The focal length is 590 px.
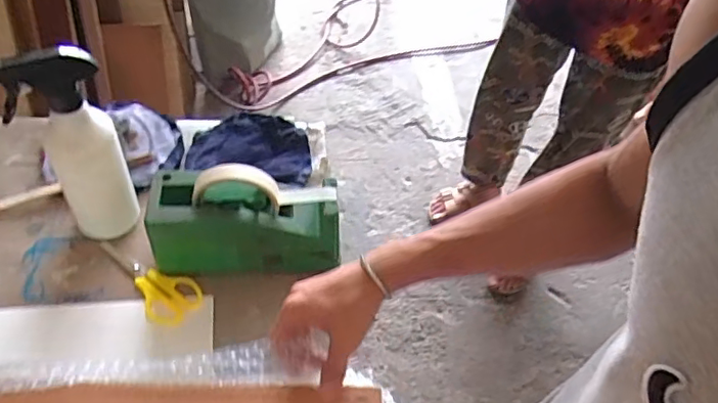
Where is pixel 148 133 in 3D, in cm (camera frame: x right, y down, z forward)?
(-27.9, -9.0, 77.8)

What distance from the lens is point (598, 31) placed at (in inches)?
40.85

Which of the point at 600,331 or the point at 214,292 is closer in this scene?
the point at 214,292

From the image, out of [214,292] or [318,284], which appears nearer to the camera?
[318,284]

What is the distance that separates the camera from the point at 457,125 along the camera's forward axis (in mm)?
2022

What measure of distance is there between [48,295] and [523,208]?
1.658 feet

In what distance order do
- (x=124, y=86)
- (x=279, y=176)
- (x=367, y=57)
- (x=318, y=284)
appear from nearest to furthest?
(x=318, y=284), (x=279, y=176), (x=124, y=86), (x=367, y=57)

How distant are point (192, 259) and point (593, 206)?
1.338ft

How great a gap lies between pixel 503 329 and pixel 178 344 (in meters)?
1.134

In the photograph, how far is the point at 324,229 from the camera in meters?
0.639

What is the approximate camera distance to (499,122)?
4.874 ft

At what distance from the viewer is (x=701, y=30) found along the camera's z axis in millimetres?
294

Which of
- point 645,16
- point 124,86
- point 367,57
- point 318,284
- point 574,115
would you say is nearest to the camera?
point 318,284

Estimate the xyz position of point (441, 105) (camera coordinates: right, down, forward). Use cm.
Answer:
(29.4, -34.2, 209.1)

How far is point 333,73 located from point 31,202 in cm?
159.1

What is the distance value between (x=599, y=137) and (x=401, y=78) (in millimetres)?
1038

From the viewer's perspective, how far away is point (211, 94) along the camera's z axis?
188.9 centimetres

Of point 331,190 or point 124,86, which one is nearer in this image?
point 331,190

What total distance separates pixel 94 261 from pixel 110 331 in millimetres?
103

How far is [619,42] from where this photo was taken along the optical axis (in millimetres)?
1047

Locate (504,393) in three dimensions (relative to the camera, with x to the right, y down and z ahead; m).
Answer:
(0.362, 0.476, 1.452)

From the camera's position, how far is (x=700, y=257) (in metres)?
0.217

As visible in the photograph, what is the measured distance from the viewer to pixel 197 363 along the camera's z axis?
1.655 feet
